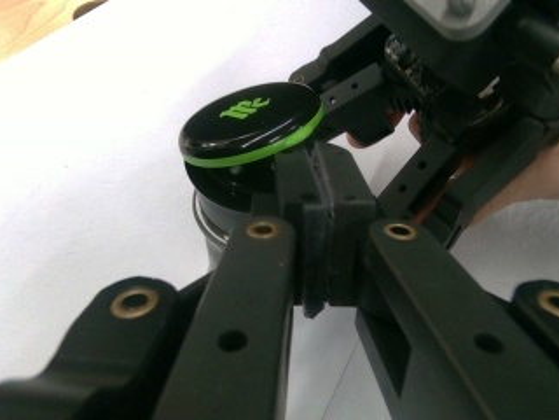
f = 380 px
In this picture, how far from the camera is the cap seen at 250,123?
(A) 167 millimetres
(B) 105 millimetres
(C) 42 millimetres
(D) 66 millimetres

B

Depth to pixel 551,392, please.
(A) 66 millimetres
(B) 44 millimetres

B

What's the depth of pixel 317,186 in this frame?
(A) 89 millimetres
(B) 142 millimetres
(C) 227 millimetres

A

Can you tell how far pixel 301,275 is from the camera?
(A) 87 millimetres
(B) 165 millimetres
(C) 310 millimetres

A

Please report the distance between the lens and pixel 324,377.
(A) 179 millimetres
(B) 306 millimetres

A

